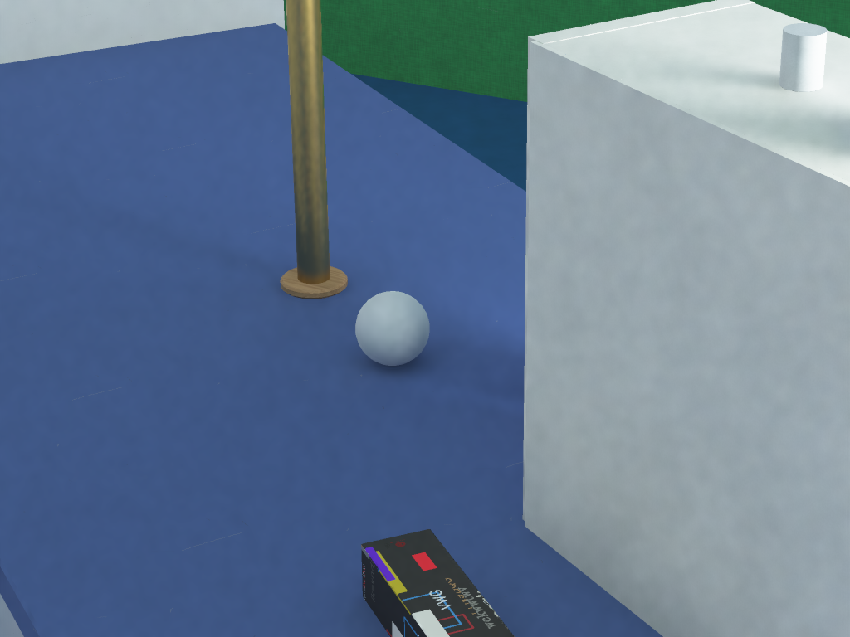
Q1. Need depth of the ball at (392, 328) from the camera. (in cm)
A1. 149

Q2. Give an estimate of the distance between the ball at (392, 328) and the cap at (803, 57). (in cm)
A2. 50

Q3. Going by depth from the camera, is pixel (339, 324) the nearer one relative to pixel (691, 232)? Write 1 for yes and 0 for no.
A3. 0

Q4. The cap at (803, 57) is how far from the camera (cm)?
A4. 107

